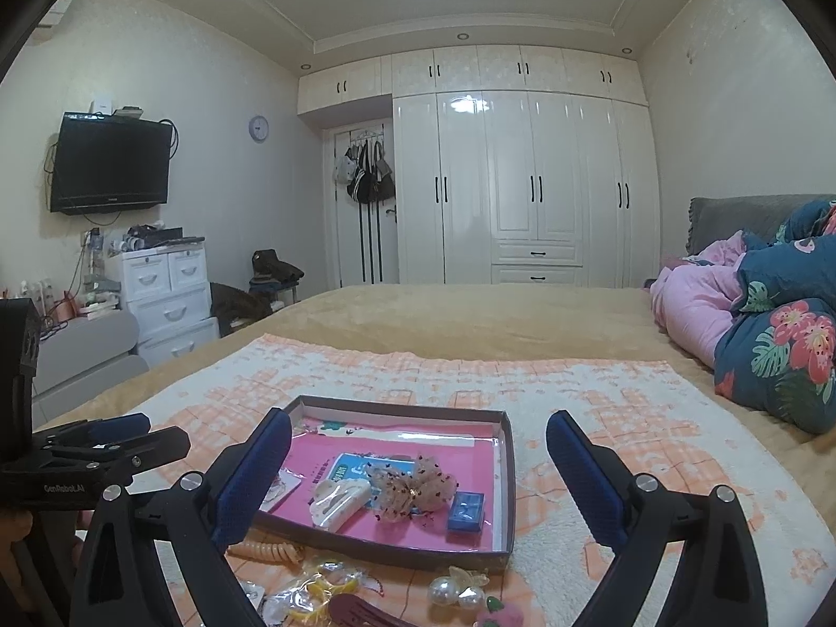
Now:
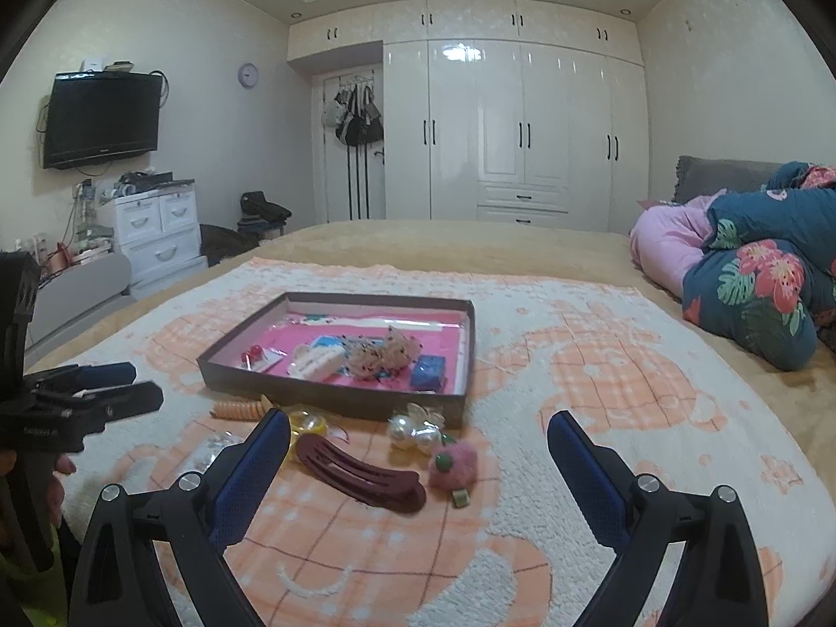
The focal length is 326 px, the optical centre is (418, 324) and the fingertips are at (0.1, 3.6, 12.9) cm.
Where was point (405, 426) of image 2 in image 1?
[448, 590]
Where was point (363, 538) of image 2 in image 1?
out of view
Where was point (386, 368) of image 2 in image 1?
[419, 508]
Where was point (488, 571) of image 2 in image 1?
out of view
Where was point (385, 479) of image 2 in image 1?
out of view
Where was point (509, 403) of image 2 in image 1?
[552, 540]
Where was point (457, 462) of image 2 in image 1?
out of view
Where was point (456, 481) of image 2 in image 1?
out of view
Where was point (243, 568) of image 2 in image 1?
out of view
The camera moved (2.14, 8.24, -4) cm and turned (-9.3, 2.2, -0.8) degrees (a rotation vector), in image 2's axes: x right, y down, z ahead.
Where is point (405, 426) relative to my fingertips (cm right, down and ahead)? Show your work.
In image 1: (448, 590)
Lens distortion: too large to triangulate
Depth ≈ 24.7 cm
Right of the camera ≈ -1.0 cm
Down from the camera ≈ 8.0 cm
Offset = (right, down, depth) - fingertips = (-1.0, 8.0, 24.7) - (0.1, 3.6, 12.9) = (-1.1, 4.4, 11.8) cm
Between the fingers? no
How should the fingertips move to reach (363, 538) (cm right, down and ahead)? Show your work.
In image 1: out of view, so can't triangulate
Depth ≈ 17.3 cm
Right of the camera ≈ -3.5 cm
Down from the camera ≈ 13.6 cm
Offset = (right, down, depth) - fingertips = (-3.5, 13.6, 17.3) - (0.1, 3.6, 12.9) = (-3.6, 10.0, 4.4) cm
Between the fingers? no
